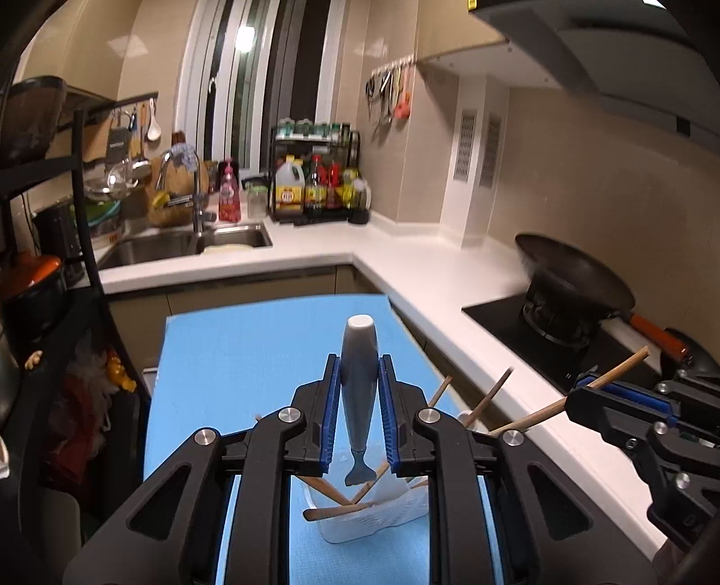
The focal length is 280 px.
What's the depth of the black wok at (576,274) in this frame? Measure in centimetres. Roughly 56.2 cm.
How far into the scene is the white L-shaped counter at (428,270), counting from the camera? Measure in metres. Roughly 0.778 m.
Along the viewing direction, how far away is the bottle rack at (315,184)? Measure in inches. Roughly 43.2 in.
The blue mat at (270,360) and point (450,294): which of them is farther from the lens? Point (450,294).
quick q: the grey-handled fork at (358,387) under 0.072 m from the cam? No.
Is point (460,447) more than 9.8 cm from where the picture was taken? No.
